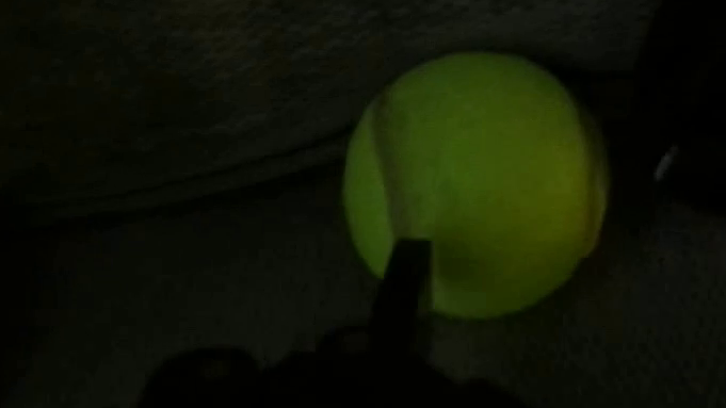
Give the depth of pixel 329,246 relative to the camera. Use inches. 8.4 in
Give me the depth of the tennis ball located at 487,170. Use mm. 159 mm
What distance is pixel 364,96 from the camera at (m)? 0.196 m
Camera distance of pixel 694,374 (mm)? 153 mm
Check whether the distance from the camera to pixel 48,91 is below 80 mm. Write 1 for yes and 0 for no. 0
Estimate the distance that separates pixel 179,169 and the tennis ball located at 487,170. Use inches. 3.8 in
